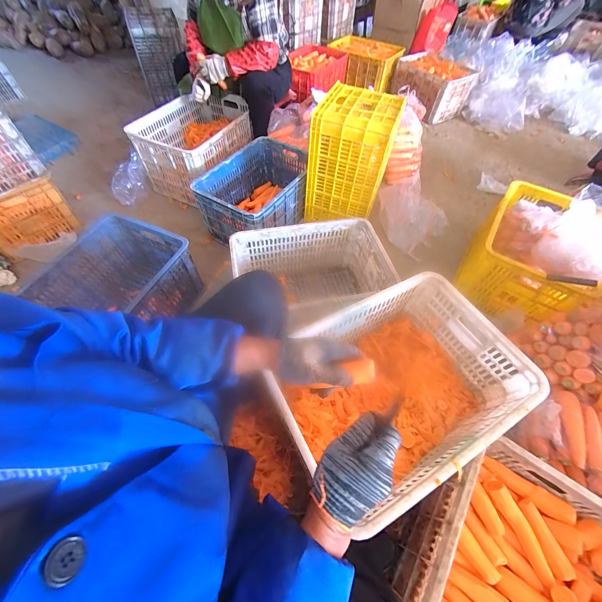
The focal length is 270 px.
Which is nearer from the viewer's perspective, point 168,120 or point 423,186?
point 168,120

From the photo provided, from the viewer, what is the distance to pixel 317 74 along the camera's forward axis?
6.370 ft

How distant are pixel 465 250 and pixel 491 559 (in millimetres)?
1163

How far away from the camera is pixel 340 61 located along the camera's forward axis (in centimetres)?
211.1

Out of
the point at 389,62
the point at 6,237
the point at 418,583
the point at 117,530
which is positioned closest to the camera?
the point at 117,530

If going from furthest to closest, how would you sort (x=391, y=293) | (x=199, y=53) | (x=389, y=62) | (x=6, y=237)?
(x=389, y=62) → (x=199, y=53) → (x=6, y=237) → (x=391, y=293)

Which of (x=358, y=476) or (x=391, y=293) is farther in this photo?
(x=391, y=293)

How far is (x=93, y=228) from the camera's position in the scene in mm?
995

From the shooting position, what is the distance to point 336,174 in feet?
3.746

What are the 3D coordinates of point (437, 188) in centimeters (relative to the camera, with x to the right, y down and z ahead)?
(86.4, -71.6, 169.3)

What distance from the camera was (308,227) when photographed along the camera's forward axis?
3.323 feet

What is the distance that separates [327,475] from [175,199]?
5.323ft

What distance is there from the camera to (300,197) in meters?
1.297

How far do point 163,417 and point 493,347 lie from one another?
0.832 m

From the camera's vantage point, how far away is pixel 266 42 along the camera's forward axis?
1.271 meters

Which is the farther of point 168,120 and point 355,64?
point 355,64

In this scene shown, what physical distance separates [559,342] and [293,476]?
927 mm

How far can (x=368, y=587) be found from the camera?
1.260 feet

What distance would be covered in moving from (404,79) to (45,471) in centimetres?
289.9

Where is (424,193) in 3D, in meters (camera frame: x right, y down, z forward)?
(0.770, -0.670, 1.670)

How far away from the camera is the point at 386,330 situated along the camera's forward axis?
1015 millimetres

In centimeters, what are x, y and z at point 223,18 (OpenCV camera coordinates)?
(-38.1, -138.9, 131.2)

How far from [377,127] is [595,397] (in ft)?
3.726
